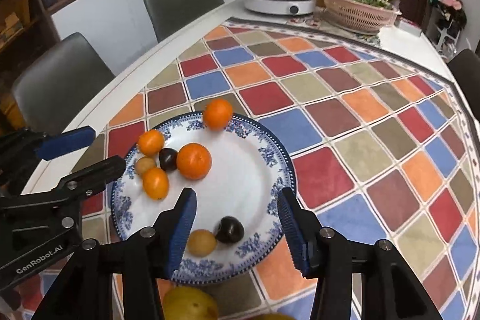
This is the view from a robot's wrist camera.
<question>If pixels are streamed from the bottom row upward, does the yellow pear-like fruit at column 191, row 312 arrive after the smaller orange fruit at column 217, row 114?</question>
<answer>no</answer>
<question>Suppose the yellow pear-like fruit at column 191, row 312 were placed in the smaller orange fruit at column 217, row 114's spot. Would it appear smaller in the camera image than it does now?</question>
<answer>yes</answer>
